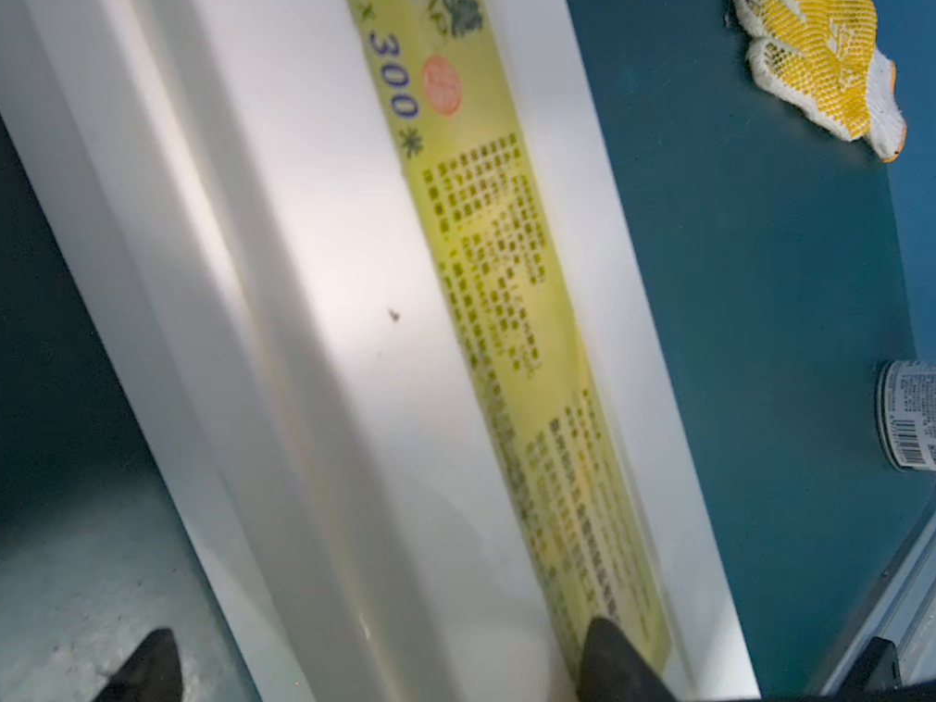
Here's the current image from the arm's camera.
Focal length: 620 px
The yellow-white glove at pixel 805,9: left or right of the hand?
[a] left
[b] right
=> b
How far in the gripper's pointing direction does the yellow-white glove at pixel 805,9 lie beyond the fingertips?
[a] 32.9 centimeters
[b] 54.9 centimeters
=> a
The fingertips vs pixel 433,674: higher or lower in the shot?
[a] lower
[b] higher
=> b
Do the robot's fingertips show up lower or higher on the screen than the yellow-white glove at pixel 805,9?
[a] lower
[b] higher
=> a
